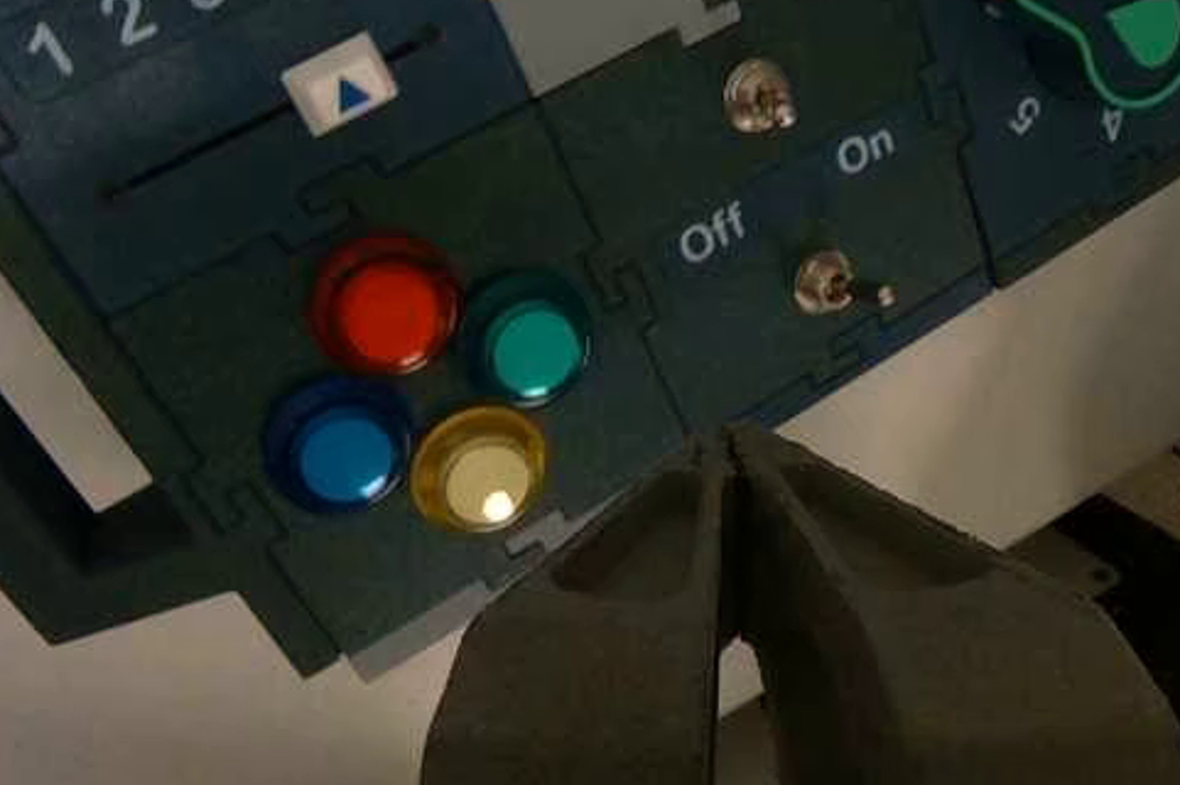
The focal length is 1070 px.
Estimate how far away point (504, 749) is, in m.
0.070
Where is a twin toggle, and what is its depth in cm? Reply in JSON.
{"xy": [754, 96], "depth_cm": 25.2}
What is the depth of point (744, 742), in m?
0.531
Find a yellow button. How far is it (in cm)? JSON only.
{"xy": [484, 469], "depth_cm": 24.9}
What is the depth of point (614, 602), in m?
0.087
